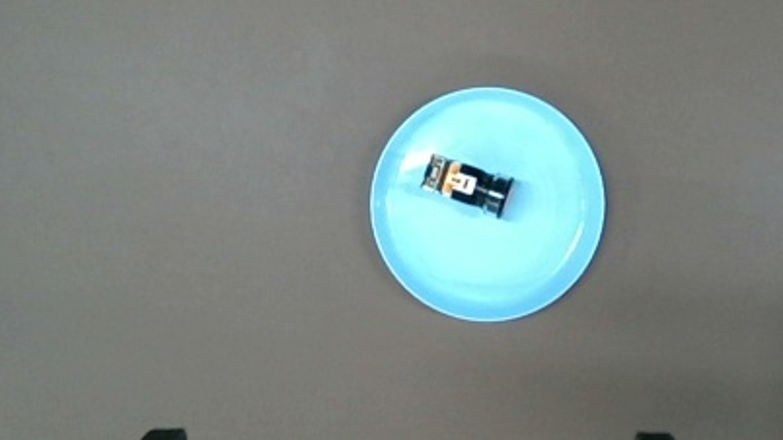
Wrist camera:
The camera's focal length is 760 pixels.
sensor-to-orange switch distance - 58.2 cm.
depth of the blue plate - 60.8 cm.
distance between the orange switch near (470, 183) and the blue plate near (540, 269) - 9.3 cm.
